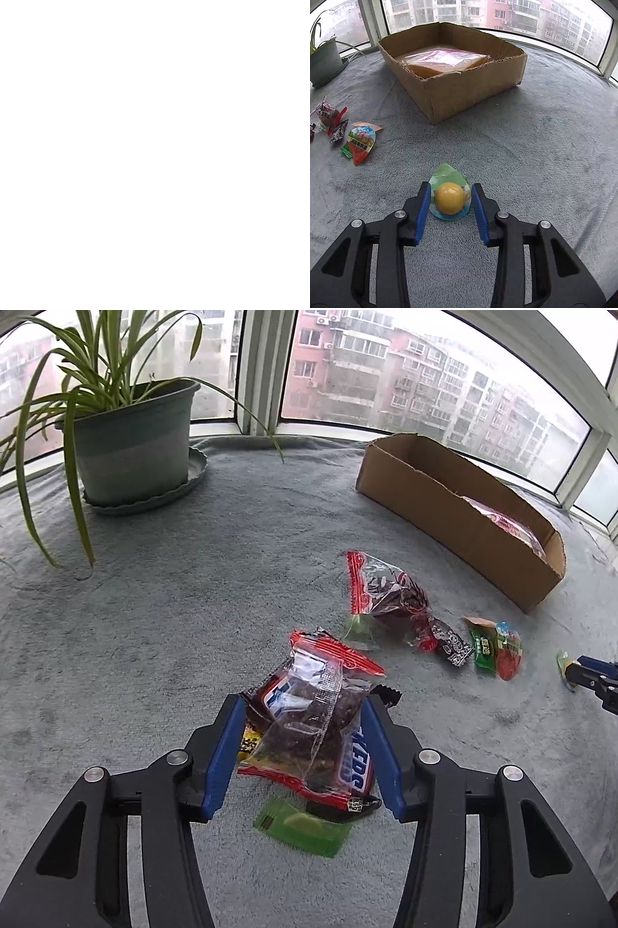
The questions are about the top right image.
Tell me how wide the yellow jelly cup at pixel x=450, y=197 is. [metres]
0.025 m
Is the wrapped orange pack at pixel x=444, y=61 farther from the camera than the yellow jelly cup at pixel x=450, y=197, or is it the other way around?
the wrapped orange pack
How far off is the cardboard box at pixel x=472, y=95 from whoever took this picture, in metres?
0.159 m
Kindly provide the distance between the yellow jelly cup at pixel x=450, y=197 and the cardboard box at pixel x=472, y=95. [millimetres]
115 mm
